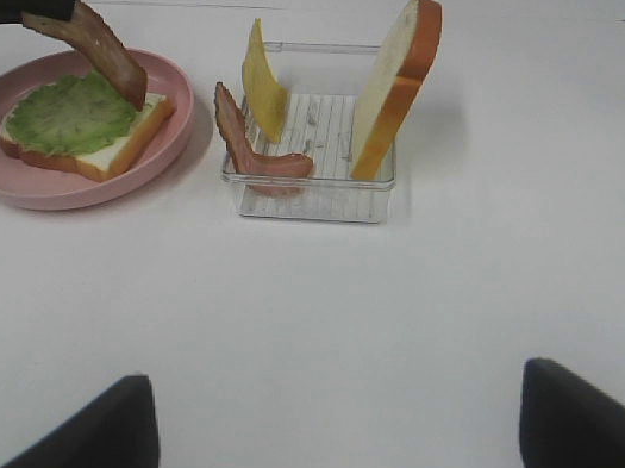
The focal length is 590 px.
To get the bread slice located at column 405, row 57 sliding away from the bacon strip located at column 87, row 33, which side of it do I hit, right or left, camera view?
left
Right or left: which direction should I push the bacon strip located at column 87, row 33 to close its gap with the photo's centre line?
right
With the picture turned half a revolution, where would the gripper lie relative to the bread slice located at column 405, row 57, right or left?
right
